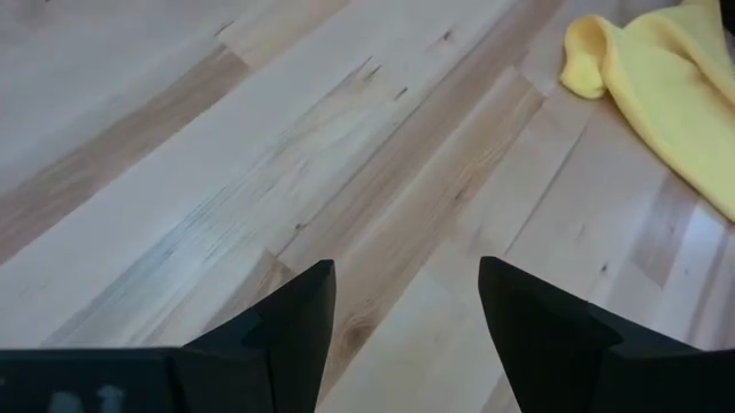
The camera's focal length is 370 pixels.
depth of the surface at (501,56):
0.330 m
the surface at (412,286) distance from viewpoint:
0.248 m
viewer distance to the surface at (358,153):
0.263 m
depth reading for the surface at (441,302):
0.251 m
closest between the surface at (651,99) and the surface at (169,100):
The surface at (169,100)
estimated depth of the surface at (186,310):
0.206 m
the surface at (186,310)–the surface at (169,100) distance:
0.132 m
